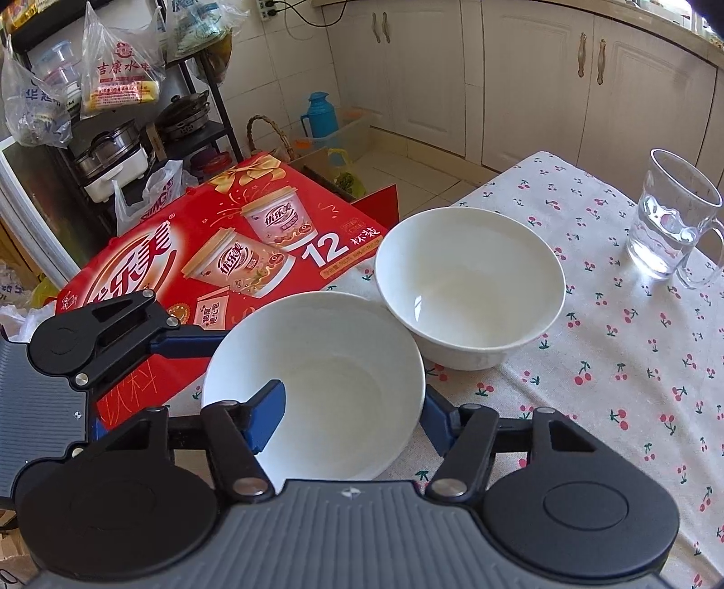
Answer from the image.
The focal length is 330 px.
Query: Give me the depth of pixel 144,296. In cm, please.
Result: 17.0 cm
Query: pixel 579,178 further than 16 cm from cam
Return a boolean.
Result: true
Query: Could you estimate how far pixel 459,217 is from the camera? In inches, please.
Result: 8.2 in
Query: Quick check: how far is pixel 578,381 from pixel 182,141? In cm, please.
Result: 131.2 cm
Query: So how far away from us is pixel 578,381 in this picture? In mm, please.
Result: 177 mm
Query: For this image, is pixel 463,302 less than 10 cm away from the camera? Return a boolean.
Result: false
